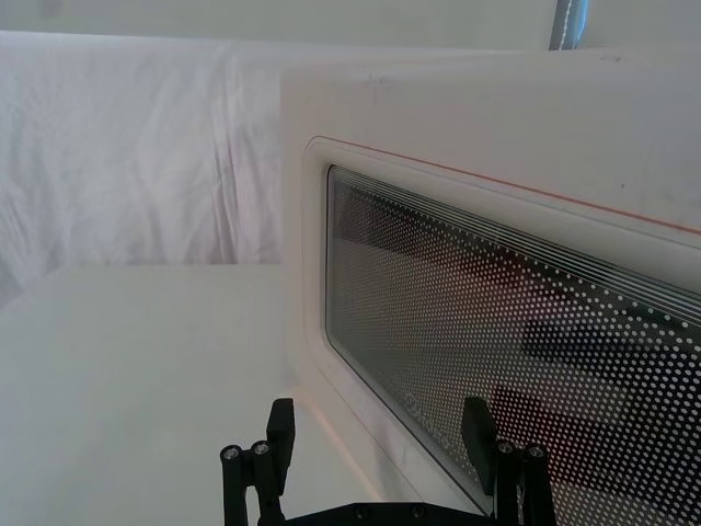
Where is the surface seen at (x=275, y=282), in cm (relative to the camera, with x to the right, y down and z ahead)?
(-10.4, 2.4, 58.2)

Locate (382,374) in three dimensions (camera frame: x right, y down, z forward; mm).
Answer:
(18, 67, 263)

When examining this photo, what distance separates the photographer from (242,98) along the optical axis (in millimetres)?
617

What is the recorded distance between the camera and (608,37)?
856 millimetres

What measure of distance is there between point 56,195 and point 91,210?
0.051 m

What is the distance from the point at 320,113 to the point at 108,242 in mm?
557

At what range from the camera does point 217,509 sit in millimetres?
277

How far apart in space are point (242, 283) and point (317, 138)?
354 millimetres

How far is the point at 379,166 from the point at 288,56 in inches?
18.81

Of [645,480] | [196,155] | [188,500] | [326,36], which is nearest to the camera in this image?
[645,480]

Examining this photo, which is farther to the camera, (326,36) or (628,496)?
(326,36)

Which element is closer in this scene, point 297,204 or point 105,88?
point 297,204

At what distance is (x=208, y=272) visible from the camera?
0.607 m

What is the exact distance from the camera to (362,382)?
0.284 meters

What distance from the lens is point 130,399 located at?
14.44 inches

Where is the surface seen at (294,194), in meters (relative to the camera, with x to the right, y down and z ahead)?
(-0.042, -0.049, 0.307)

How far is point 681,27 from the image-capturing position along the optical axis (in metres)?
0.858

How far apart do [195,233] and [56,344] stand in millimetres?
284

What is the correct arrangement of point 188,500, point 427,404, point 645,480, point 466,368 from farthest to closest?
point 188,500, point 427,404, point 466,368, point 645,480

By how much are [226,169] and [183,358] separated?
328 mm

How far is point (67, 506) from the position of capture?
0.905ft

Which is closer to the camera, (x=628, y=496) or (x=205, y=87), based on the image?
(x=628, y=496)

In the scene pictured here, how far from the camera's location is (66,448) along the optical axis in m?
0.318
